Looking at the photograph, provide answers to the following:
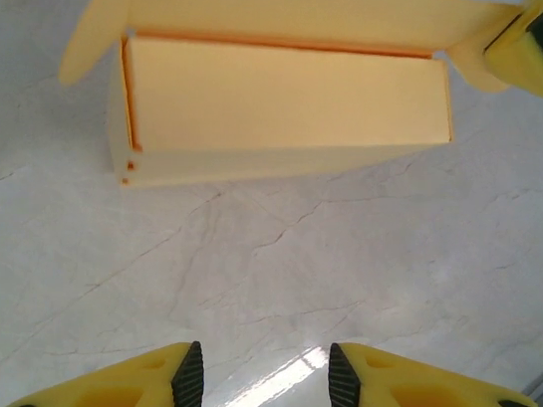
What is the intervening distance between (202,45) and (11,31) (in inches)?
6.23

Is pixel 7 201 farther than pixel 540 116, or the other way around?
pixel 540 116

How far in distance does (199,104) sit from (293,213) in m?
0.161

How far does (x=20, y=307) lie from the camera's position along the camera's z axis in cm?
21.2

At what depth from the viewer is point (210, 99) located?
5.69 inches

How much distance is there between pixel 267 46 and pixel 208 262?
0.151 metres

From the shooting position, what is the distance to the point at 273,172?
0.850ft

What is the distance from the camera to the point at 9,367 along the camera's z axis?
8.12 inches

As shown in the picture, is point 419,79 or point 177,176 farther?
point 177,176

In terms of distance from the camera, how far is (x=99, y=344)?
8.91 inches

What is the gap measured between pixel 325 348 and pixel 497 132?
0.286 m

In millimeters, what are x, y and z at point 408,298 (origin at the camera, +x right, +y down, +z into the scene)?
(116, 80, 330)

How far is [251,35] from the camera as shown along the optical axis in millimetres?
149

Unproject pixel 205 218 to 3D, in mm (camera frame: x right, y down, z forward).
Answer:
(-44, 10, 263)

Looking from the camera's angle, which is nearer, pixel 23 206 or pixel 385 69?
pixel 385 69

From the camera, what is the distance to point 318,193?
0.996 feet

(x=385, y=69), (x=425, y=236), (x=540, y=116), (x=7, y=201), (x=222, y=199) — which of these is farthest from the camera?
(x=540, y=116)

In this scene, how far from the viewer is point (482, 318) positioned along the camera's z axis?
1.198 feet

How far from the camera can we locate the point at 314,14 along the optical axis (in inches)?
5.55

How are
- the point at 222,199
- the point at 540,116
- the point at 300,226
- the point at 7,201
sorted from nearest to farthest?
the point at 7,201 → the point at 222,199 → the point at 300,226 → the point at 540,116

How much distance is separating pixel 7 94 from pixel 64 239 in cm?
9.0

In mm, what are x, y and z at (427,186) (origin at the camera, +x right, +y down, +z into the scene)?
(140, -15, 354)

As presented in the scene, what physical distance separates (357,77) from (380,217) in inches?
7.02
